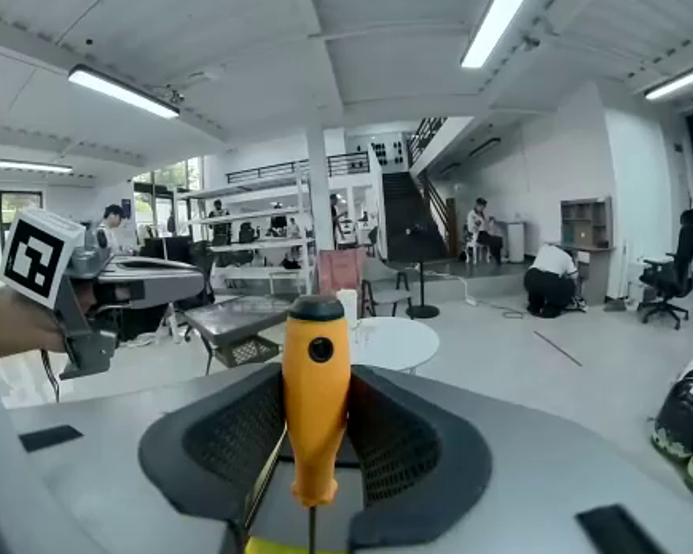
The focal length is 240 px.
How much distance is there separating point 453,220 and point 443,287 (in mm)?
2179

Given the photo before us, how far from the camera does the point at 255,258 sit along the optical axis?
5.104m

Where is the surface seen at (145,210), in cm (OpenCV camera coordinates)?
(-594.0, -186.7, 559.5)

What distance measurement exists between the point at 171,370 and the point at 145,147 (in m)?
3.792

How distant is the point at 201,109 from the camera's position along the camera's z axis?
2.354m

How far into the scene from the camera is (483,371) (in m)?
1.811

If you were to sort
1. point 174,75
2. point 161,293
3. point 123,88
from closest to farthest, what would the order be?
point 161,293 → point 123,88 → point 174,75

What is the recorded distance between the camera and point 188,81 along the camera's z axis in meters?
1.749

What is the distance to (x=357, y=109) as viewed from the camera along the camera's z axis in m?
2.938

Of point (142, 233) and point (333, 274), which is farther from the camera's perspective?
point (142, 233)

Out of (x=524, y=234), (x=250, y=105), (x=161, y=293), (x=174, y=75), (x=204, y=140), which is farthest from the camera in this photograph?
(x=524, y=234)

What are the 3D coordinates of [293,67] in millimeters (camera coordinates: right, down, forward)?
(-495, -2160, 1930)

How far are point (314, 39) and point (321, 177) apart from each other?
1901 mm

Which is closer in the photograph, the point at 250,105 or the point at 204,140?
the point at 250,105

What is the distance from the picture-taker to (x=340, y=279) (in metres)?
3.101

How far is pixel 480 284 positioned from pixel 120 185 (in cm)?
836.5

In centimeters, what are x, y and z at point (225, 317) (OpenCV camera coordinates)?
(-78.1, 27.9, 145.8)

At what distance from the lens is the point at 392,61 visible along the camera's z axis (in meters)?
1.970

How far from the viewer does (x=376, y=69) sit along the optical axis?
6.913 feet

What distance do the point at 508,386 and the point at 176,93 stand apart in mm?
3758

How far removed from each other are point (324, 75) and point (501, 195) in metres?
4.146

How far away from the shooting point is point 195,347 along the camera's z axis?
239.4cm

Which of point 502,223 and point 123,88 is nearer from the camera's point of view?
point 123,88
